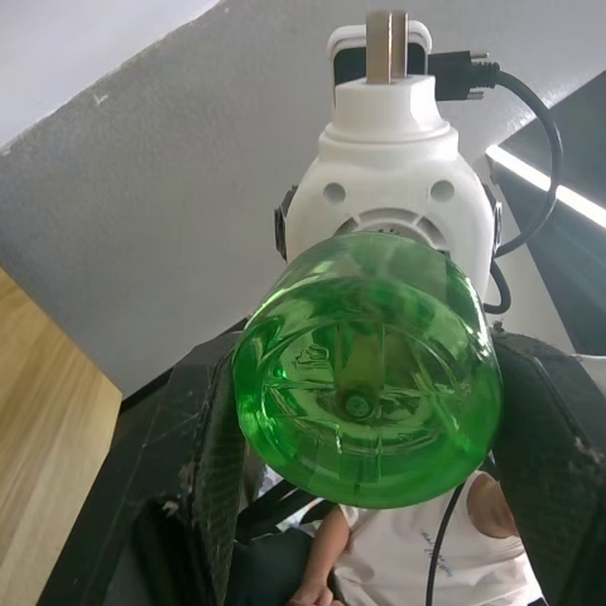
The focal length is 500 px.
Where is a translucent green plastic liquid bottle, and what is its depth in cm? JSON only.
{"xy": [366, 375], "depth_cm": 8.0}
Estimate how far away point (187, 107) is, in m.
0.598
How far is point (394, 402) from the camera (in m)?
0.082
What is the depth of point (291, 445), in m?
0.086
